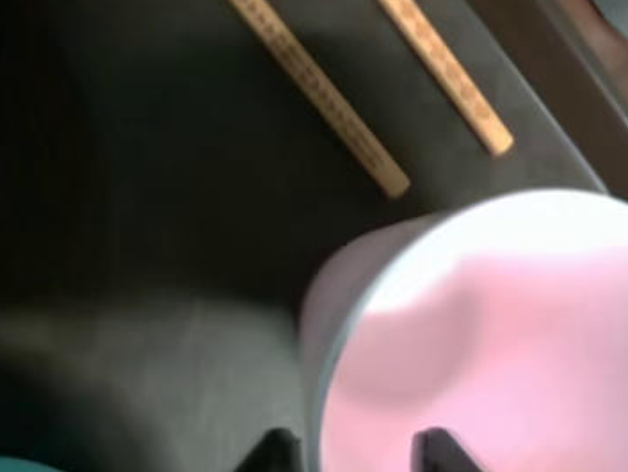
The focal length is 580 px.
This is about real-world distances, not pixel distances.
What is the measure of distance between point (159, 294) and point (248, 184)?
39 mm

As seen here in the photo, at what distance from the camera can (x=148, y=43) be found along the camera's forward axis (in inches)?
6.09

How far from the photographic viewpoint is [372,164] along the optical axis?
16.4cm

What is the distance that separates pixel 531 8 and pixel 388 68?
0.151ft

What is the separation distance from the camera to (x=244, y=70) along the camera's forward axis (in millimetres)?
158

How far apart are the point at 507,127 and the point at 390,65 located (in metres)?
0.040

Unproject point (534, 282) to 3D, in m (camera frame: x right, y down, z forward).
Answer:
(0.058, 0.012, 0.147)

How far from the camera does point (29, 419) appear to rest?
0.158 meters

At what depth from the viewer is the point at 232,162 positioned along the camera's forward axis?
160 mm

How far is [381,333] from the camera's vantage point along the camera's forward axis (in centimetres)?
16.9

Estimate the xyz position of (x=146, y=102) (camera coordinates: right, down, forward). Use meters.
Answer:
(-0.044, -0.035, 0.156)

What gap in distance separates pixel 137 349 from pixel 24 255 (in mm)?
38

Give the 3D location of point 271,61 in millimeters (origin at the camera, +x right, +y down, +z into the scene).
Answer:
(-11, -47, 159)

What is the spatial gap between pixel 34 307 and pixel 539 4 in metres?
0.163

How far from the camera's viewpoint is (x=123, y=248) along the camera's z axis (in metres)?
0.158

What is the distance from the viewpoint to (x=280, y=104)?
0.525 ft

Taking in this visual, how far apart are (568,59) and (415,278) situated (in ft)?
0.261

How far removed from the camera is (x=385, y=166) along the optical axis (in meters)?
0.164
